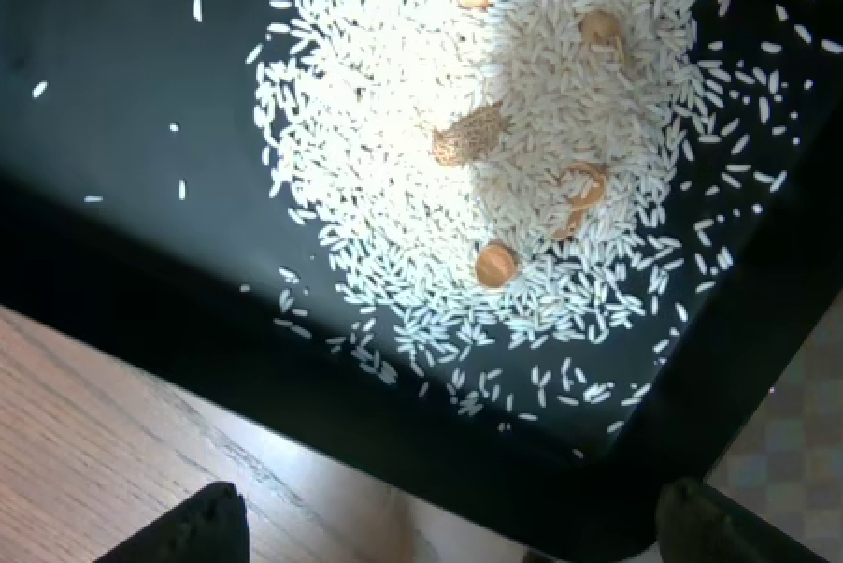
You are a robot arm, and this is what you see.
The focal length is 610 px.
- How big is the sideways gap from the hand to the black tray at (150,307), and which way? (Unit: mm) Digits only. Positive means right.
= -96
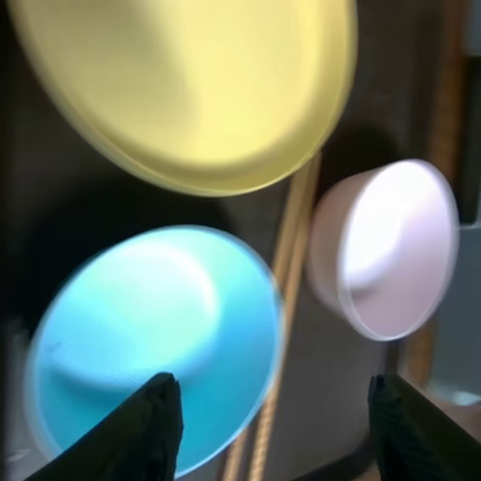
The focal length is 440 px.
- How big is the sideways gap from the hand to the pale yellow plate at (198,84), and which way? (Unit: mm) Digits only. Count right as positive.
= -39
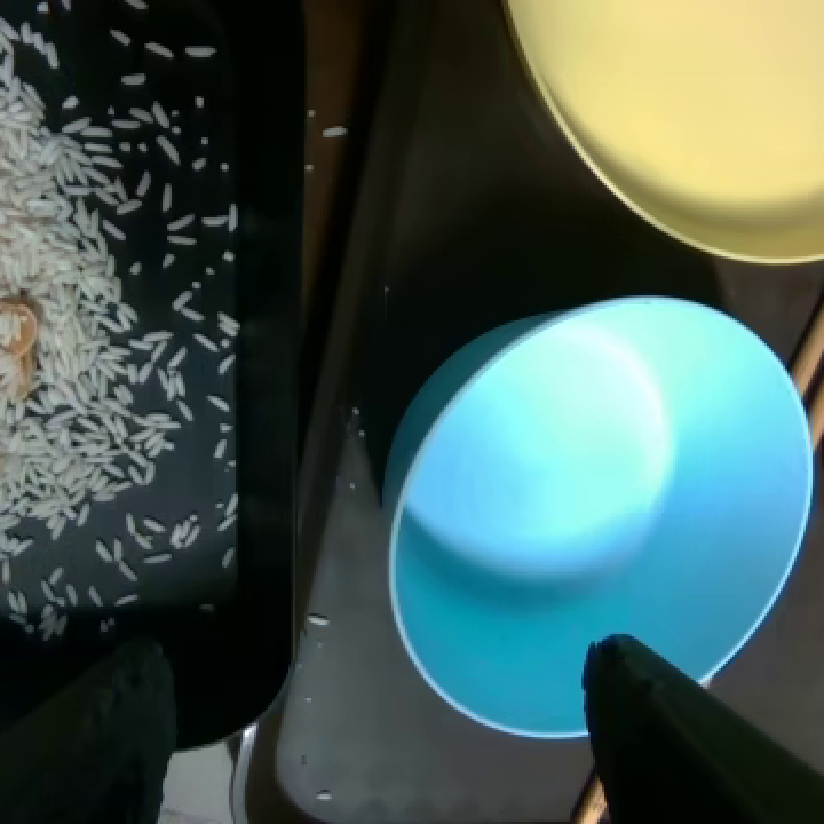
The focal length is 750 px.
- How big is the sideways gap from the hand to the pale yellow plate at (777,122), and which way? (Unit: mm) Digits only. Use signs: + is right.
= 120
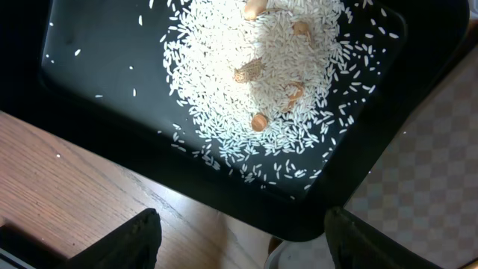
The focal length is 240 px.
- How big is the sideways gap from the hand to the black tray at (108,131), and which way? (Unit: mm) Digits only. Positive means right.
= -107
